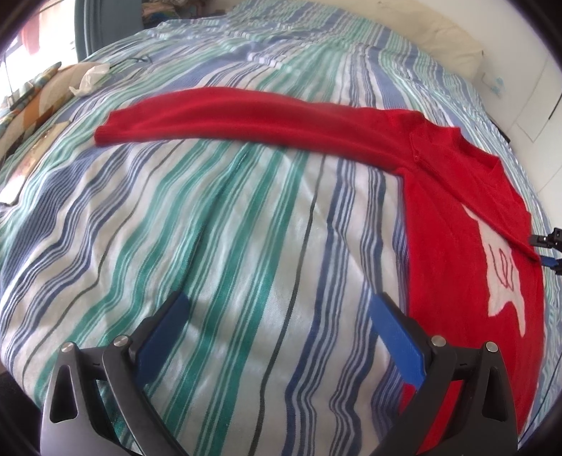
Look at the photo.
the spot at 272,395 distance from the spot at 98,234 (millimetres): 147
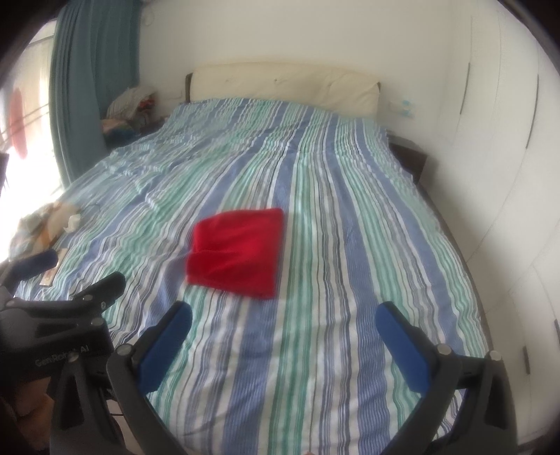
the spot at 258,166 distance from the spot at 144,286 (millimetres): 630
